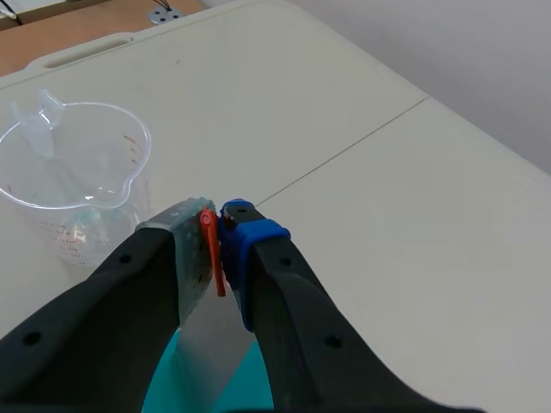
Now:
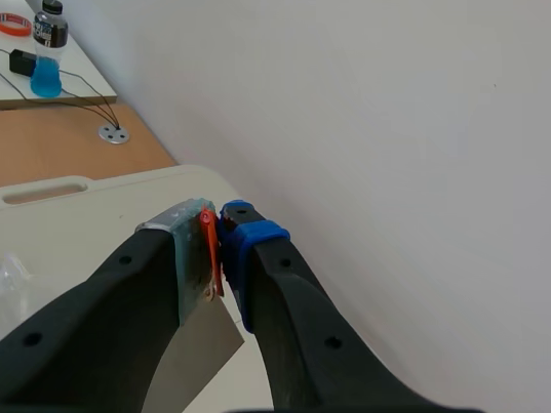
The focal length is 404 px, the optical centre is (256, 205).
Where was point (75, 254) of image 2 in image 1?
[131, 108]
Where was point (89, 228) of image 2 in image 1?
[142, 79]
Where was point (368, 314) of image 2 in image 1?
[509, 141]
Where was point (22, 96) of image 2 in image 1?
out of view
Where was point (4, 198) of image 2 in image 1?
[44, 65]
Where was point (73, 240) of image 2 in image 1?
[126, 94]
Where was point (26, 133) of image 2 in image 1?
[76, 34]
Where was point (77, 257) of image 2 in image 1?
[133, 110]
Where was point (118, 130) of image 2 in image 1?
[170, 11]
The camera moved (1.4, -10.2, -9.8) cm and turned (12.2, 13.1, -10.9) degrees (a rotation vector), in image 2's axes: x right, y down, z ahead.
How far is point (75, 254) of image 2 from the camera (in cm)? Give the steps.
In image 1: (131, 108)
Lens distortion: small
Without the rotation = (131, 108) rotated by (-12.2, -13.1, 10.9) degrees = (42, 158)
Parallax in y = 158 − 254 = -96 px
Pixels from centre = 158 − 205 = -47 px
Depth = (focal length × move down − pixels from centre × move ahead) / parallax = (404 × (-10.2) − (-47) × (-9.8)) / (-96) = (-4120.8 − 460.6) / (-96) = -4581.4 / (-96) = 47.7 cm
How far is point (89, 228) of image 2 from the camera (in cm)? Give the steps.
In image 1: (142, 79)
Lens distortion: small
Without the rotation = (142, 79) rotated by (-12.2, -13.1, 10.9) degrees = (62, 133)
Parallax in y = 133 − 228 = -95 px
Pixels from centre = 133 − 205 = -72 px
Depth = (focal length × move down − pixels from centre × move ahead) / parallax = (404 × (-10.2) − (-72) × (-9.8)) / (-95) = (-4120.8 − 705.6) / (-95) = -4826.4 / (-95) = 50.8 cm
